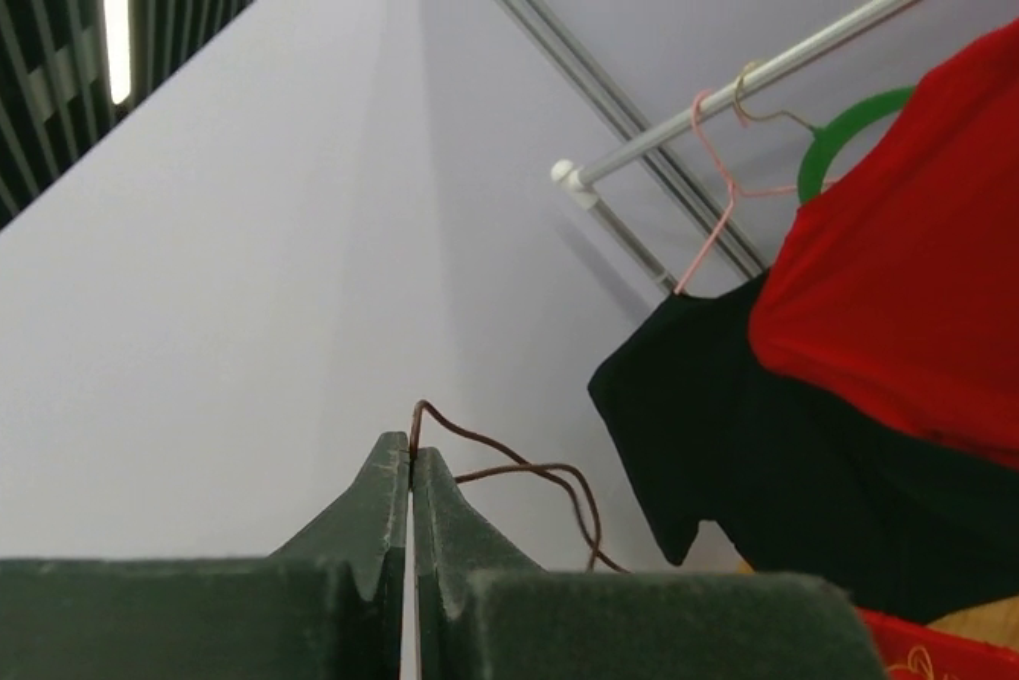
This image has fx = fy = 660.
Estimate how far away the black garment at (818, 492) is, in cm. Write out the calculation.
Real span: about 43.9 cm
Edge pixels: (621, 348), (971, 604)
Span in pixels = sqrt((971 - 621)^2 + (604 - 348)^2) = 434 px
Depth = focal length * real span / span in pixels = 660 * 43.9 / 434 = 66.8 cm
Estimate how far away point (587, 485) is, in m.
0.810
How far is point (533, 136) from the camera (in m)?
0.847
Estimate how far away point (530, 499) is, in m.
0.792
